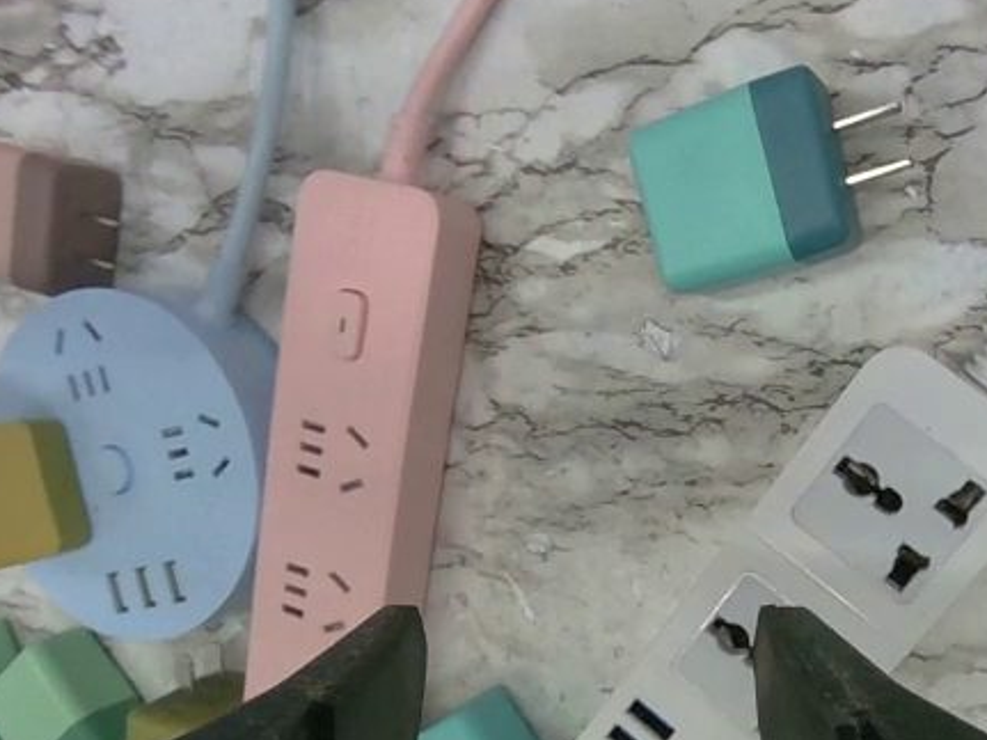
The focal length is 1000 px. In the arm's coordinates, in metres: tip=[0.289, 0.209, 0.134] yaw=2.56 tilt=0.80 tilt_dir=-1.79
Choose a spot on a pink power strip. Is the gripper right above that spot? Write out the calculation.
Pink power strip: at (383, 239)
Where the gripper would land: (739, 528)
Gap right in the picture ≈ -0.094 m
Gap up in the picture ≈ 0.071 m
Picture right, in the arm's axes = (cos(yaw), sin(yaw)) = (cos(2.56), sin(2.56)) = (-0.836, 0.549)
Picture up, in the arm's axes = (-sin(yaw), cos(yaw)) = (-0.549, -0.836)
Move = gap right × picture right + gap up × picture up = -0.094 × (-0.836, 0.549) + 0.071 × (-0.549, -0.836) = (0.040, -0.111) m
Goal = tip + move = (0.289, 0.209) + (0.040, -0.111) = (0.329, 0.098) m
Distance to move = √(0.040² + (-0.111)²) = 0.118 m
Lined up (within 0.02 m)? 0.118 ≥ 0.02, so no
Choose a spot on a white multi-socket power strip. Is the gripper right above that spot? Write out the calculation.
White multi-socket power strip: at (917, 479)
Where the gripper would land: (739, 528)
Gap right in the picture ≈ 0.040 m
Gap up in the picture ≈ 0.013 m
Picture right, in the arm's axes = (cos(yaw), sin(yaw)) = (cos(2.56), sin(2.56)) = (-0.836, 0.549)
Picture up, in the arm's axes = (-sin(yaw), cos(yaw)) = (-0.549, -0.836)
Move = gap right × picture right + gap up × picture up = 0.040 × (-0.836, 0.549) + 0.013 × (-0.549, -0.836) = (-0.041, 0.011) m
Goal = tip + move = (0.289, 0.209) + (-0.041, 0.011) = (0.248, 0.220) m
Distance to move = √((-0.041)² + 0.011²) = 0.042 m
Lined up (within 0.02 m)? 0.042 ≥ 0.02, so no
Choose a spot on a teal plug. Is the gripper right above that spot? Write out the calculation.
Teal plug: at (747, 186)
Where the gripper would land: (739, 528)
Gap right in the picture ≈ 0.001 m
Gap up in the picture ≈ 0.078 m
Picture right, in the arm's axes = (cos(yaw), sin(yaw)) = (cos(2.56), sin(2.56)) = (-0.836, 0.549)
Picture up, in the arm's axes = (-sin(yaw), cos(yaw)) = (-0.549, -0.836)
Move = gap right × picture right + gap up × picture up = 0.001 × (-0.836, 0.549) + 0.078 × (-0.549, -0.836) = (-0.044, -0.065) m
Goal = tip + move = (0.289, 0.209) + (-0.044, -0.065) = (0.245, 0.144) m
Distance to move = √((-0.044)² + (-0.065)²) = 0.078 m
Lined up (within 0.02 m)? 0.078 ≥ 0.02, so no
